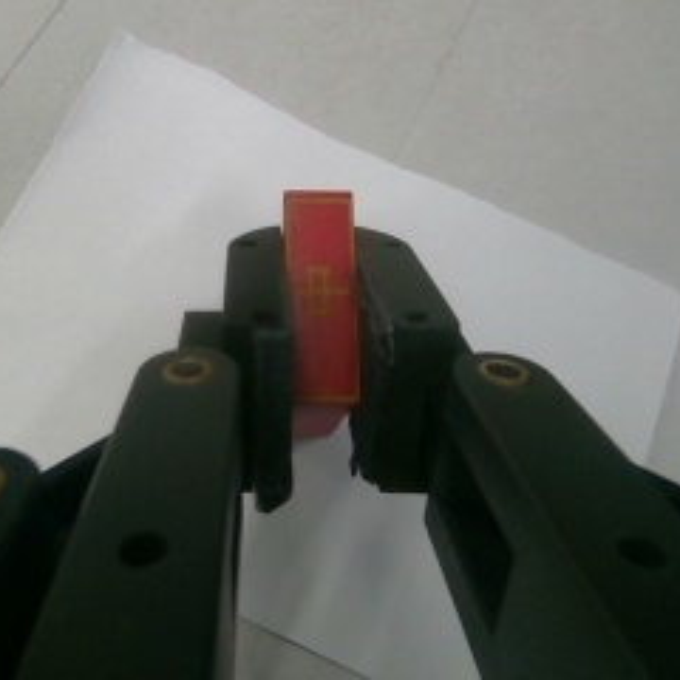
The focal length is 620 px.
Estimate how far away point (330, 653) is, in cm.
11.5
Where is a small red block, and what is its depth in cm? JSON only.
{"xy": [321, 301], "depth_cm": 10.4}
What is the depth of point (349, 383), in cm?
10.1
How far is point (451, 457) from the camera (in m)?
0.082
